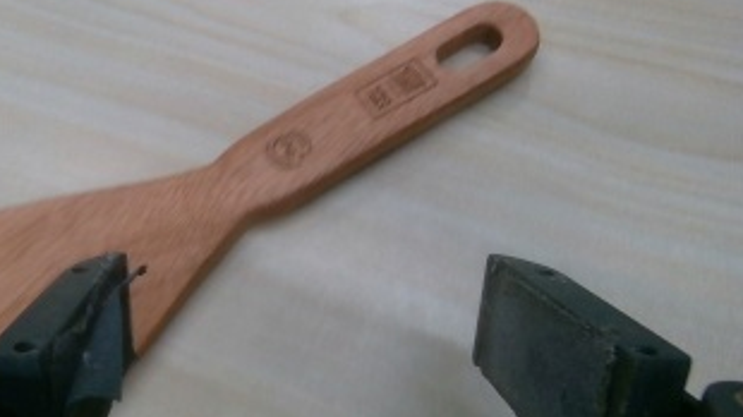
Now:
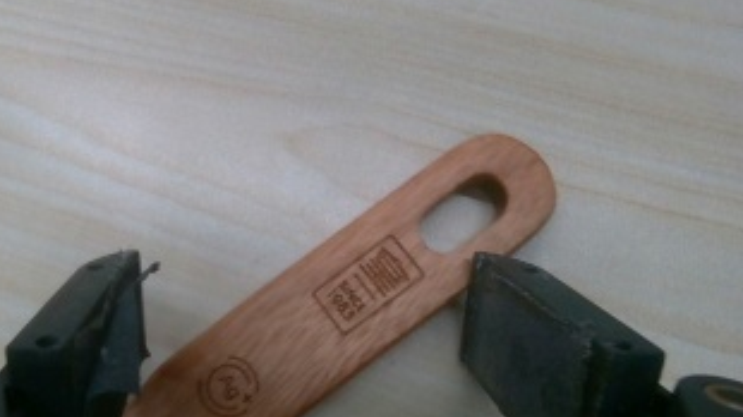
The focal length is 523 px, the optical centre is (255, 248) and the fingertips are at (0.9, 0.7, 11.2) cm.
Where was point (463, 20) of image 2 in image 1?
out of view
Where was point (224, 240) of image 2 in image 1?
[290, 72]
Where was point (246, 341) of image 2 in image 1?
[304, 120]
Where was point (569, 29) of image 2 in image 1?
out of view
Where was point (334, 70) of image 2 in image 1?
out of view
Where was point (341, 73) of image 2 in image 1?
out of view
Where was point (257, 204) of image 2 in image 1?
[317, 52]
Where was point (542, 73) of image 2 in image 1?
out of view
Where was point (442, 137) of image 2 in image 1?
[456, 10]
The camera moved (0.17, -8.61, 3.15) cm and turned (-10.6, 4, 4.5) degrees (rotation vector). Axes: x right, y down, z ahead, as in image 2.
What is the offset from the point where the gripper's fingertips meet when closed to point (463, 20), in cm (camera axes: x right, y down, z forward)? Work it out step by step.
Same point in image 1: out of view, so can't triangulate
Depth by eye ≈ 13.0 cm
Right of the camera = (x - centre x) · depth / focal length = (463 - 255) · 13.0 / 523 = 5.2 cm
Down from the camera = (y - centre y) · depth / focal length = (20 - 248) · 13.0 / 523 = -5.7 cm
From the fingertips = (right, down, depth) - fingertips = (5.2, -5.7, 13.0) - (0.9, 0.7, 11.2) = (4.3, -6.4, 1.8) cm
Between the fingers? no
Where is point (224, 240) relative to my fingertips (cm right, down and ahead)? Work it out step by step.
Same point in image 1: (290, 72)
Lens distortion: small
Without the rotation = (290, 72) rotated by (10.6, -4, -4.5) degrees = (236, -45)
Shift in y = -45 - 240 = -285 px
Pixels from centre = -45 - 248 = -293 px
Depth = (focal length · move down - pixels from centre · move ahead) / shift = (523 · (-8.61) - (-293) · 3.15) / (-285) = (-4503.03 - (-922.95)) / (-285) = -3580.08 / (-285) = 12.6 cm
Right of the camera = (x - centre x) · depth / focal length = (224 - 255) · 12.6 / 523 = -0.7 cm
Down from the camera = (y - centre y) · depth / focal length = (240 - 248) · 12.6 / 523 = -0.2 cm
From the fingertips = (right, down, depth) - fingertips = (-0.7, -0.2, 12.6) - (0.9, 0.7, 11.2) = (-1.6, -0.9, 1.4) cm
Between the fingers? no
